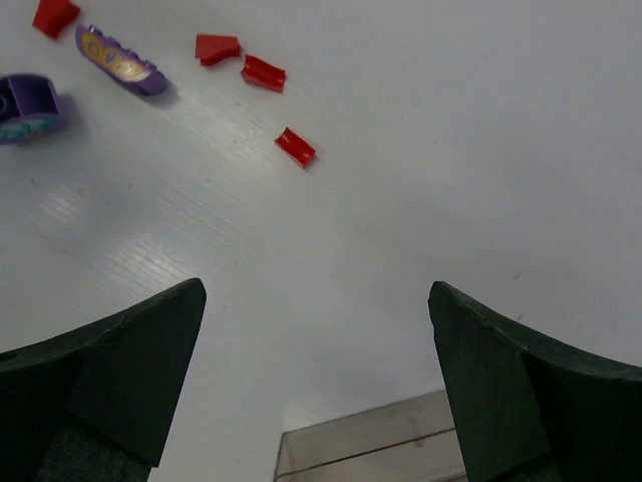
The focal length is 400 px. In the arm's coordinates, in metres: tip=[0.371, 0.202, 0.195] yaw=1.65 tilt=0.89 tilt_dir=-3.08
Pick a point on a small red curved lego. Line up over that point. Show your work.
Small red curved lego: at (257, 72)
Where the gripper would land: (319, 264)
Gap right in the picture ≈ -0.049 m
Gap up in the picture ≈ 0.153 m
Picture right, in the arm's axes = (cos(yaw), sin(yaw)) = (cos(1.65), sin(1.65)) = (-0.079, 0.997)
Picture up, in the arm's axes = (-sin(yaw), cos(yaw)) = (-0.997, -0.079)
Move = gap right * picture right + gap up * picture up = -0.049 * (-0.079, 0.997) + 0.153 * (-0.997, -0.079) = (-0.149, -0.061) m
New position = tip + move = (0.371, 0.202) + (-0.149, -0.061) = (0.222, 0.141) m
Distance to move = sqrt((-0.149)^2 + (-0.061)^2) = 0.161 m
Lined up before the move (within 0.02 m)? 0.161 >= 0.02, so no
